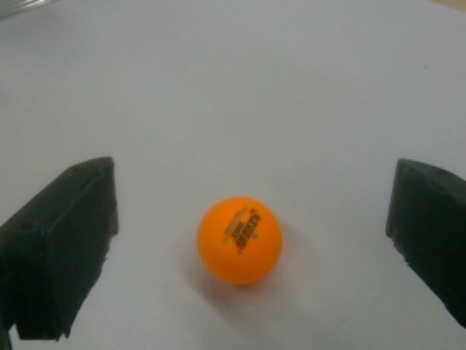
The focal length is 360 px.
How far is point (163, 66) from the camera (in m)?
0.303
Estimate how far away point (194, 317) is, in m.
0.170
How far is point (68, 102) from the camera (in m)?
0.275
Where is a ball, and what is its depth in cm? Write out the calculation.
Position in the image: (240, 234)
Opposite edges: (209, 210), (269, 271)
Apparent size = sqrt((269 - 209)^2 + (271 - 210)^2) = 86 px
True size: about 3.7 cm
Depth = focal length * true size / apparent size = 360 * 3.7 / 86 = 15.5 cm
